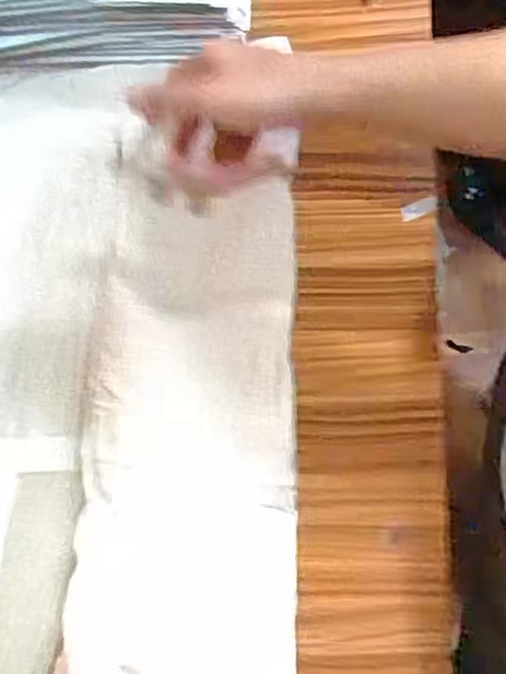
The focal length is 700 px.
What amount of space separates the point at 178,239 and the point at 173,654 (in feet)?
0.93

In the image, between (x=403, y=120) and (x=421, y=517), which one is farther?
(x=421, y=517)

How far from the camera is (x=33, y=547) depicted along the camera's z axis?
553 mm

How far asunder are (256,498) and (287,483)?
2.3cm

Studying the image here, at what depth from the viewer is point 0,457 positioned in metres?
0.56

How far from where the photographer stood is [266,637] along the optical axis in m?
0.49

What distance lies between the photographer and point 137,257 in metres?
0.56

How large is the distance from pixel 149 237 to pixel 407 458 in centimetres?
26.0

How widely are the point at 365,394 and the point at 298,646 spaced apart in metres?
0.17

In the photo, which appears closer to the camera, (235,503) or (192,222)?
(235,503)

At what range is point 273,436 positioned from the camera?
0.51 m

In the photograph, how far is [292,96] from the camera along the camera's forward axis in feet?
1.41

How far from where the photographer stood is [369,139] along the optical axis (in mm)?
553

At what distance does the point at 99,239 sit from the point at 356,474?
26.9 cm

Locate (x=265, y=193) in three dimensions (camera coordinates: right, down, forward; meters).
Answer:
(0.010, -0.117, 0.560)

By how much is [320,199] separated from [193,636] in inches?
12.37

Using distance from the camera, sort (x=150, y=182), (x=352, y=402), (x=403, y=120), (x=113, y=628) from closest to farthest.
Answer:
(x=403, y=120) → (x=113, y=628) → (x=352, y=402) → (x=150, y=182)

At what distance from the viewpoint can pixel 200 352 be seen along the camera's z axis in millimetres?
537

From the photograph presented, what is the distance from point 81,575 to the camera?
0.49 metres

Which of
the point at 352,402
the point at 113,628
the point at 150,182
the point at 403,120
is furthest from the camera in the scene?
the point at 150,182

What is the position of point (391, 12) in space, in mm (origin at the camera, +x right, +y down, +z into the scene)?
(123, -291, 585)

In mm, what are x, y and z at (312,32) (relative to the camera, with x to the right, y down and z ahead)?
(52, -273, 593)

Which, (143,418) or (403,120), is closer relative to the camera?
(403,120)
